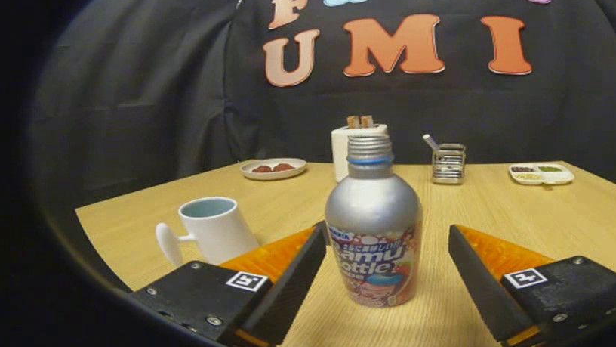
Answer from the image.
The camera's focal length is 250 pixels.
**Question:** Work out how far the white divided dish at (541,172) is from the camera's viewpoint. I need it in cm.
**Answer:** 43.5 cm.

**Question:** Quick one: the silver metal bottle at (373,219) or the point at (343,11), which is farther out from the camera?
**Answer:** The point at (343,11).

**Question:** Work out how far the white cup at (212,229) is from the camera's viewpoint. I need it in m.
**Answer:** 0.281 m.

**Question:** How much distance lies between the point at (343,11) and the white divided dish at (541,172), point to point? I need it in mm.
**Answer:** 955 mm.

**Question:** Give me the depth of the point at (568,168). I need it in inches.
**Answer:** 17.4 in.

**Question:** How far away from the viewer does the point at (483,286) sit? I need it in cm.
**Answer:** 7.9 cm.

